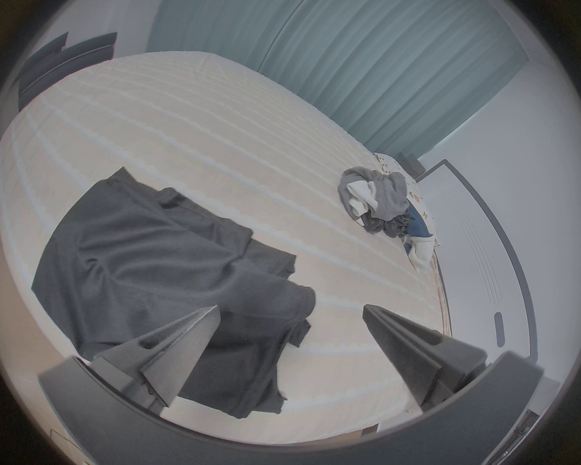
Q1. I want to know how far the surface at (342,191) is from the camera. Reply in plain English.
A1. The surface at (342,191) lies at roughly 40.0cm from the camera.

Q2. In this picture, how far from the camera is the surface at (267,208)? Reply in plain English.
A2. The surface at (267,208) lies at roughly 26.0cm from the camera.

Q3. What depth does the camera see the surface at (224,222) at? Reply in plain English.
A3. The distance between the lens and the surface at (224,222) is 19.7cm.

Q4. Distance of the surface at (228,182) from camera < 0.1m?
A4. no

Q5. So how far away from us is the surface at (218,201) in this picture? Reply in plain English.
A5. Measured from the camera, the surface at (218,201) is 21.6cm away.

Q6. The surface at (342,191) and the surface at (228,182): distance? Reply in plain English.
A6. Measured in 3D, the distance from the surface at (342,191) to the surface at (228,182) is 29.1cm.

